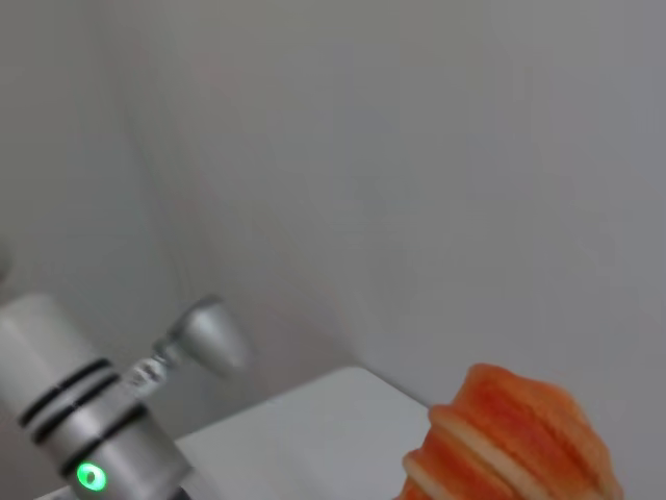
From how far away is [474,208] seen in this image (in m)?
0.515

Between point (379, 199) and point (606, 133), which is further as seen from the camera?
point (379, 199)

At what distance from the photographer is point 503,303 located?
53.4 centimetres

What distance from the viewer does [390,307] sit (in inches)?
26.57

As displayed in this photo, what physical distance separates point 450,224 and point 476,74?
0.137m

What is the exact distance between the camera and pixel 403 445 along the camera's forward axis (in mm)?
664

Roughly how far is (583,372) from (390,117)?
261 millimetres

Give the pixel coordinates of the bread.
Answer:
(510, 438)

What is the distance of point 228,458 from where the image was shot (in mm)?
701

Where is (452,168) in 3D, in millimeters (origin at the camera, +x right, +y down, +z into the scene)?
(92, -68, 515)

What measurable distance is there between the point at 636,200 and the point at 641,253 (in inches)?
1.43

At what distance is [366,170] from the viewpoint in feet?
1.992

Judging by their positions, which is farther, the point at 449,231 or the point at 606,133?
the point at 449,231

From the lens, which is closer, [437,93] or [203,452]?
[437,93]

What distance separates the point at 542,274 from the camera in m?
0.484

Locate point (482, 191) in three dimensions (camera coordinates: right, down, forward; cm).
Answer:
(11.2, -4.8, 49.9)

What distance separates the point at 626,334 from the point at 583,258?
6.0cm

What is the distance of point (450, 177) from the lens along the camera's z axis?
52.2 cm
